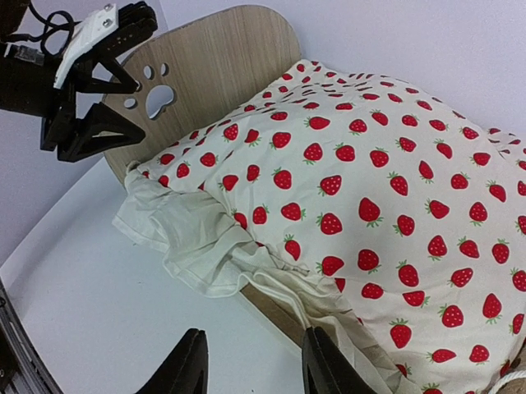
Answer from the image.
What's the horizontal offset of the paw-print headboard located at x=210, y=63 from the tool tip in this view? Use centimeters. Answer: 6.1 cm to the left
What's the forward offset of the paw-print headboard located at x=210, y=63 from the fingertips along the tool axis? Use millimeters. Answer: 350 mm
